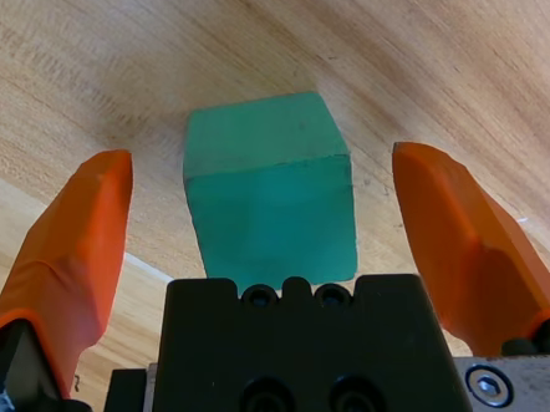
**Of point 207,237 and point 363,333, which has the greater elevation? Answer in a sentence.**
The one that's higher is point 363,333.

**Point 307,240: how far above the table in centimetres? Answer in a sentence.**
Relative to the table, the height of point 307,240 is 4.2 cm.

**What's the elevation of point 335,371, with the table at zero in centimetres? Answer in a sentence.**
Relative to the table, the height of point 335,371 is 9.7 cm.

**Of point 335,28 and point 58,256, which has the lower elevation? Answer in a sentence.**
The one that's lower is point 335,28.

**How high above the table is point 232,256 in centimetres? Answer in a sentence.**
Relative to the table, the height of point 232,256 is 4.2 cm.

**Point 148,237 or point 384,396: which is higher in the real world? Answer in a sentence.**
Of point 148,237 and point 384,396, point 384,396 is higher.

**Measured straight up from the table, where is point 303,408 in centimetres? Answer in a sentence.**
Relative to the table, the height of point 303,408 is 10.2 cm.

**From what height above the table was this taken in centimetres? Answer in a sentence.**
The lens's height over the table is 14.1 cm.

